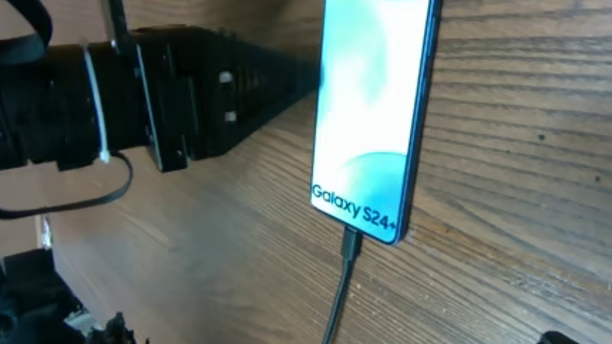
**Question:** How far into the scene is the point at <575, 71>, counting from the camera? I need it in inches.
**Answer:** 7.3 inches

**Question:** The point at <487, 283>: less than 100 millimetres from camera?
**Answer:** no

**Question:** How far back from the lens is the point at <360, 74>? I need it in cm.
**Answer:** 26.1 centimetres

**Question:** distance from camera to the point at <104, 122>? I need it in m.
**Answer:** 0.229 metres

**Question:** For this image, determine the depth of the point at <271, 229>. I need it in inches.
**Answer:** 14.3 inches

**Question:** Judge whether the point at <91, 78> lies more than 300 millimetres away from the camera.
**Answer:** no

